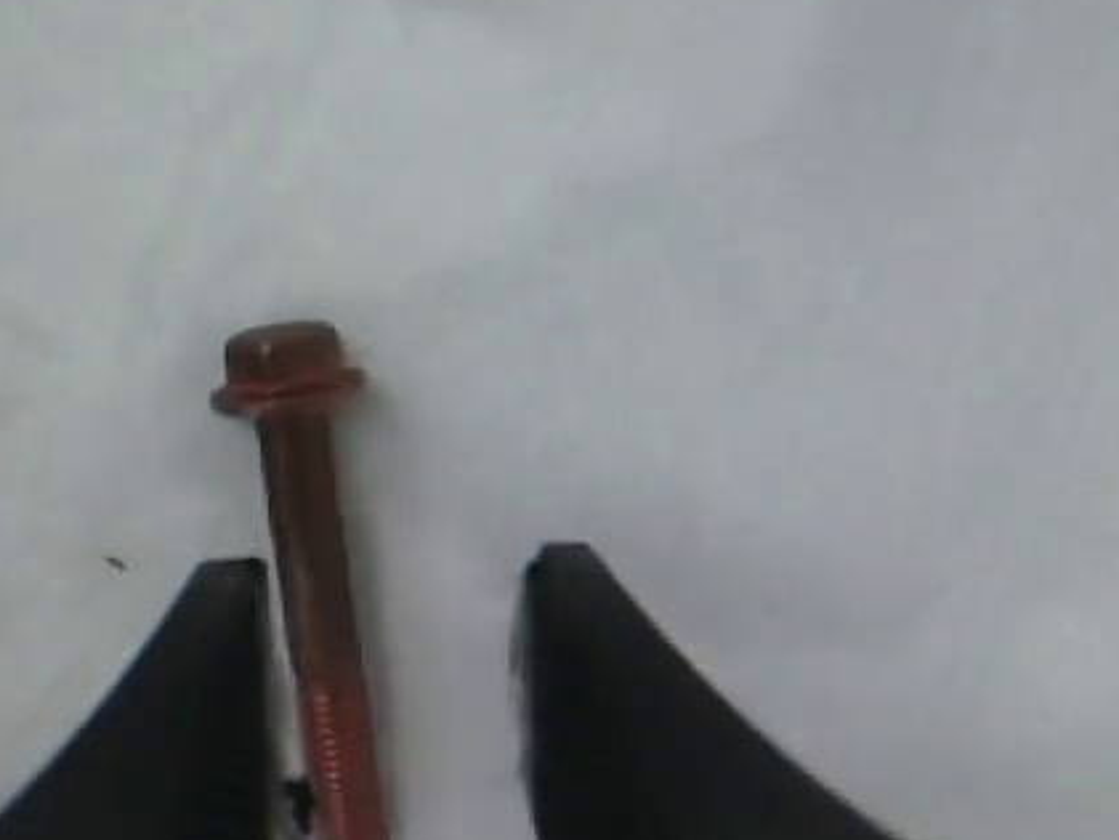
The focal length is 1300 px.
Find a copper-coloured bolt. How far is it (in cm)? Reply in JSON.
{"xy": [291, 376], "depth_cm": 16.1}
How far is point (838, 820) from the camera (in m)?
0.075
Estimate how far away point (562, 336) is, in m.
0.169
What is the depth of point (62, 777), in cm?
8.2
